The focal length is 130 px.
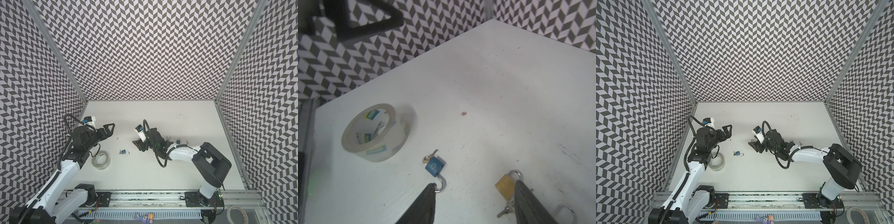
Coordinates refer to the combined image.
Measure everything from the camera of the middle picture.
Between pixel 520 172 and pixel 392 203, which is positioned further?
pixel 392 203

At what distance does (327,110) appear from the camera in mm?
449

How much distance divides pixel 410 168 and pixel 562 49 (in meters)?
0.48

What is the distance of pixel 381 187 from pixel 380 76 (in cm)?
35.1

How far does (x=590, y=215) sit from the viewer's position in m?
0.12

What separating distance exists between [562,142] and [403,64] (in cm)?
50.6

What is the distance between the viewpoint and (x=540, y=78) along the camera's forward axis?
0.28 m

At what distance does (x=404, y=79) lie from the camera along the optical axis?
17.18 inches

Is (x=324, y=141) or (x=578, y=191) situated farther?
(x=324, y=141)

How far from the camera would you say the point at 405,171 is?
24.7cm

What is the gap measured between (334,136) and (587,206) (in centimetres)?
51.9

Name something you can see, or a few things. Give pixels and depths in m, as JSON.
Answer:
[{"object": "small key", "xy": [430, 156], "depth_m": 0.246}, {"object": "brass padlock", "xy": [505, 187], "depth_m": 0.169}]

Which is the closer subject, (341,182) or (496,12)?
(341,182)

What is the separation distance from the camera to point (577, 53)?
0.29 metres

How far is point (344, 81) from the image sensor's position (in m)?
0.52

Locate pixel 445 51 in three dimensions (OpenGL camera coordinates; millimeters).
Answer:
(4, 204, -478)

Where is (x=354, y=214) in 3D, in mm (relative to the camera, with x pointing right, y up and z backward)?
(-148, -158, -232)

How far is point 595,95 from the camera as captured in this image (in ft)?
0.69
